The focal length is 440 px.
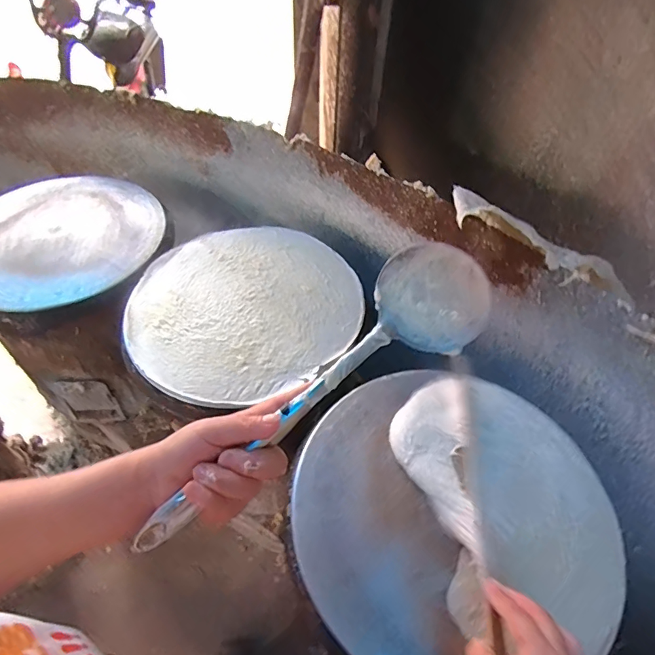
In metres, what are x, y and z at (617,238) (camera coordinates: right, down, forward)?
(0.535, -0.164, 0.816)

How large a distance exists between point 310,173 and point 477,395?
1.663 ft

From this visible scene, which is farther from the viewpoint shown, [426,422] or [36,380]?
[36,380]

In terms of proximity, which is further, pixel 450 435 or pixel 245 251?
pixel 245 251

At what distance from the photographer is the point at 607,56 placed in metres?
0.80

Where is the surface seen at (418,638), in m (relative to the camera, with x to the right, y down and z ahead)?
(0.091, 0.314, 0.445)

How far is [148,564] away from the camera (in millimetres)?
1338

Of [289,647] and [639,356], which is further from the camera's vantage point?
[289,647]

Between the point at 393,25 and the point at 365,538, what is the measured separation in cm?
214.3

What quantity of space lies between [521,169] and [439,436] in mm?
831

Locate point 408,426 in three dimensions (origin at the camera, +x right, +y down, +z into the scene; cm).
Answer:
(10.3, 12.5, 56.2)

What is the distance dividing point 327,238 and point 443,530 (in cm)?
61.4

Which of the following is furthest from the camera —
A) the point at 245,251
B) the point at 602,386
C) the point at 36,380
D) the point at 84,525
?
the point at 36,380

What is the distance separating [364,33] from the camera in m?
2.05

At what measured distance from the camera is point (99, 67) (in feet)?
6.32

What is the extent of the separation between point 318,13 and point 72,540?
0.86 meters

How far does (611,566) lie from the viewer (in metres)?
0.49

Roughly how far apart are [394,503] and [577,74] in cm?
89.7

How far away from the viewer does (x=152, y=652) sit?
119.0 cm

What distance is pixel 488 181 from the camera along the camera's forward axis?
122.8 centimetres

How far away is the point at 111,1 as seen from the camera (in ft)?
5.16

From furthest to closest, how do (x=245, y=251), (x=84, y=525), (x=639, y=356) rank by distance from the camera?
(x=245, y=251) → (x=639, y=356) → (x=84, y=525)

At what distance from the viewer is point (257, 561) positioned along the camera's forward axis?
50.22 inches
